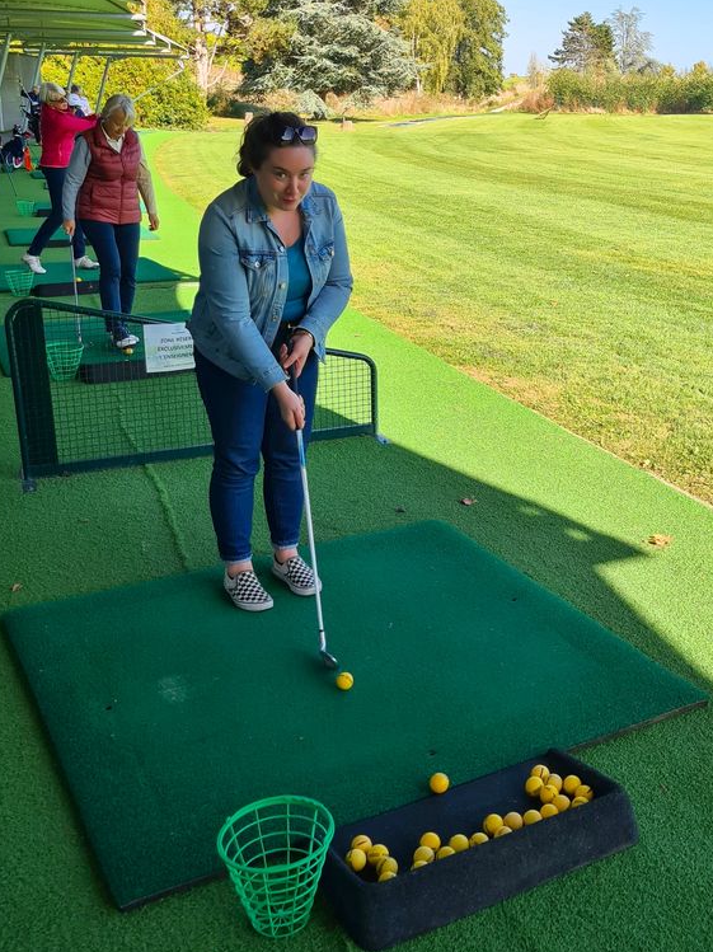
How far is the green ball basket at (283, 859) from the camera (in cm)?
256.2
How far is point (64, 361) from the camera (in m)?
7.016
